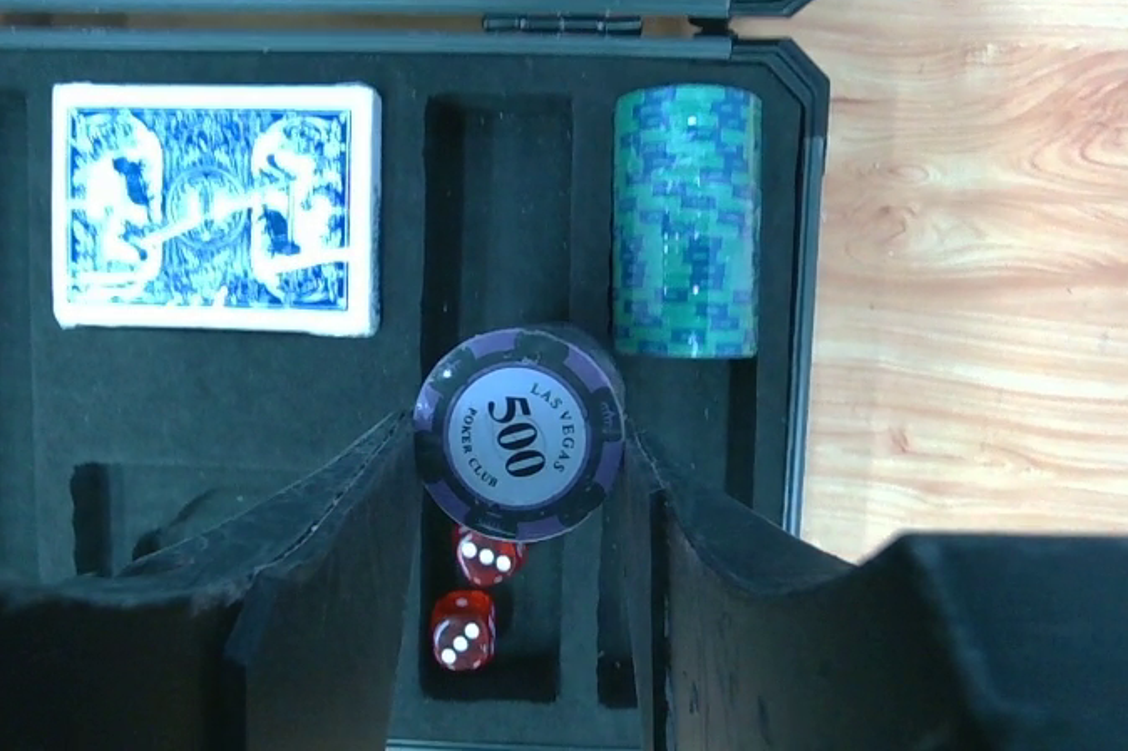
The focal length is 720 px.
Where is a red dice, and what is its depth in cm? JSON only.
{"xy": [489, 557], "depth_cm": 20.9}
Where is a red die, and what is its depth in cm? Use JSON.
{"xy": [464, 613], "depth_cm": 21.2}
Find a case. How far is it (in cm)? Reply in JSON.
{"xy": [56, 449], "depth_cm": 20.8}
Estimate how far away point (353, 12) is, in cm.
19.3
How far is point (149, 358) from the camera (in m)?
0.204
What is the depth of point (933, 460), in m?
0.250
